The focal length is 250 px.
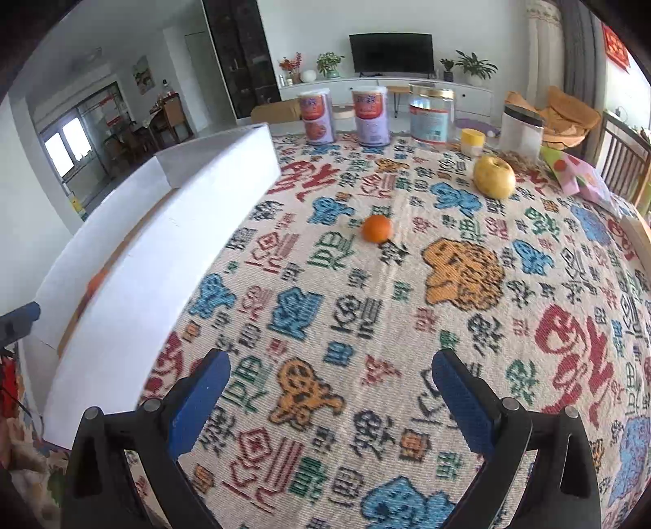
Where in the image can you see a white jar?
(522, 131)

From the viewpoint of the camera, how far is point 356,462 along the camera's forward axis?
0.446 ft

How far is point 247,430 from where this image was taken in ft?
0.52

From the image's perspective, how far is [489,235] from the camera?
9.51 inches

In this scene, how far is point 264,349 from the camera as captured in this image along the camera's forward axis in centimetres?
20.2

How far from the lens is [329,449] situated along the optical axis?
145 millimetres

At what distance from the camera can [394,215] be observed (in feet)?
0.92

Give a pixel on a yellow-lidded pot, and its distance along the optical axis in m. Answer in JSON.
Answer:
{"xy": [473, 141], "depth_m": 0.341}

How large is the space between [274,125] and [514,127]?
8.934ft

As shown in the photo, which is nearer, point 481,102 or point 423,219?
point 423,219

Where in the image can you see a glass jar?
(431,114)

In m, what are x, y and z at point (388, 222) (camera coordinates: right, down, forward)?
(0.062, -0.059, 0.249)

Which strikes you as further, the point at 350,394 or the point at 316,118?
the point at 316,118

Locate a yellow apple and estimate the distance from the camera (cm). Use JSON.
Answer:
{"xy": [494, 177], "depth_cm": 25.6}

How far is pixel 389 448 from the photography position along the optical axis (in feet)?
0.46

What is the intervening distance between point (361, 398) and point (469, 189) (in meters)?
0.31

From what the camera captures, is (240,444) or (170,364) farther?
(170,364)

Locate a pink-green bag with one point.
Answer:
(578, 173)

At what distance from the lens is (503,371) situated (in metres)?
0.15

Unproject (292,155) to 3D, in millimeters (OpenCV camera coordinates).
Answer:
(-71, -242, 443)

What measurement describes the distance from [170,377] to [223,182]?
227mm

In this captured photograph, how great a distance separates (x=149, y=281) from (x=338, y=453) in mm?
219
